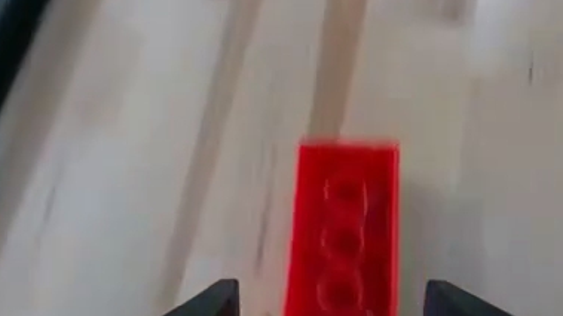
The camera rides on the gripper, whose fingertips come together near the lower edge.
Q: How far are the fingers' ends from the red rectangular plastic brick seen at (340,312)? Measure in inches.
A: 1.1 in, roughly.
